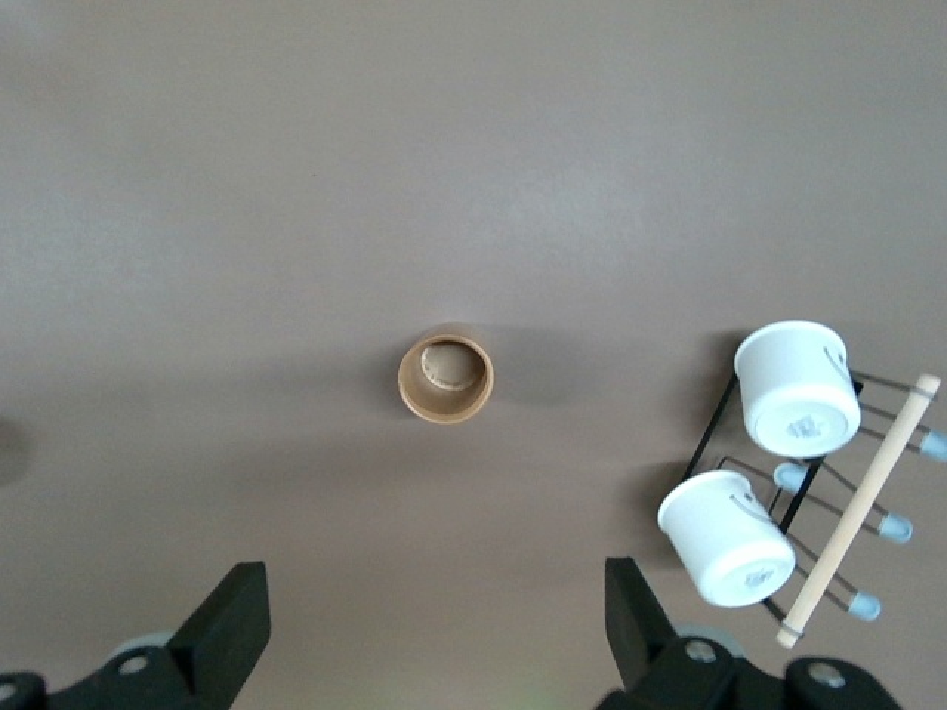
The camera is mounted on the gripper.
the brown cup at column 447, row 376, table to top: 10 cm.
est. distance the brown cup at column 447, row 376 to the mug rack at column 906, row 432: 40 cm.
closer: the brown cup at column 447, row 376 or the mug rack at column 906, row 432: The mug rack.
